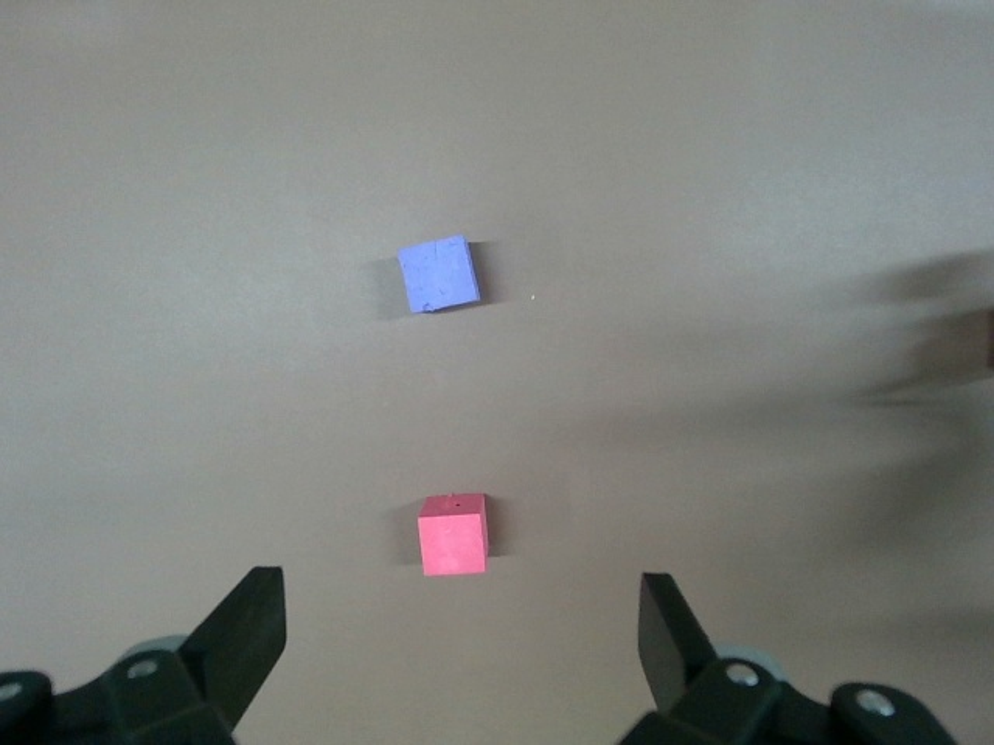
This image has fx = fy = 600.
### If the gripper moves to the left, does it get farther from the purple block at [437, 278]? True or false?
False.

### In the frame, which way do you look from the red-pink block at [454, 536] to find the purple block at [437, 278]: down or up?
Up.

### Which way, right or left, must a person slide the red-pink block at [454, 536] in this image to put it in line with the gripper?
Right.

